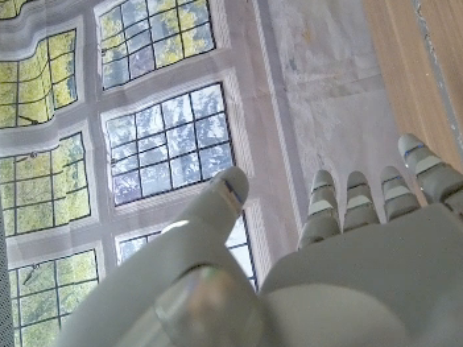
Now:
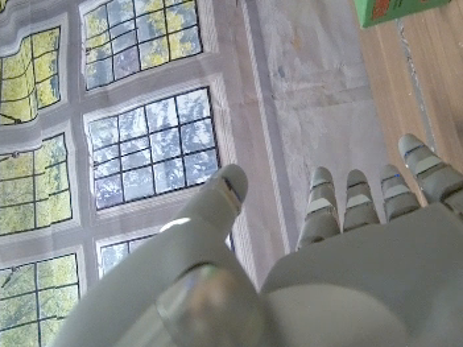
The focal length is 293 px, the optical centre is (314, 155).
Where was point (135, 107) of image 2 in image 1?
[151, 105]
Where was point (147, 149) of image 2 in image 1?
[163, 145]
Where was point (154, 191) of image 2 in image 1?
[172, 186]
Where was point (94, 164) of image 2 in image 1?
[112, 161]
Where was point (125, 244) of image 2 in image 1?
[144, 239]
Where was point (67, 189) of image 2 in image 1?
[85, 186]
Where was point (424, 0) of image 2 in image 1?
out of view
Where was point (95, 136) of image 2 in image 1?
[113, 134]
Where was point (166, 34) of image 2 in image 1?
[179, 33]
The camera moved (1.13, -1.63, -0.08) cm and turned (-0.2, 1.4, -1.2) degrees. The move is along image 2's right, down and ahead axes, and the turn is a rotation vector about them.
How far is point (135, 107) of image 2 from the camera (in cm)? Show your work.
Same point in image 1: (151, 105)
Lens distortion: small, but non-square pixels can throw off triangulation
Depth by eye: about 60.6 cm
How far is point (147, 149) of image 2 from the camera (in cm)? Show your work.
Same point in image 1: (163, 145)
Lens distortion: small
With the camera's turn undone = (163, 145) rotated by (0.2, -1.4, 1.2) degrees = (154, 141)
Shift in y = 141 - 149 = -8 px, too small to triangulate
Depth by eye: about 59.2 cm
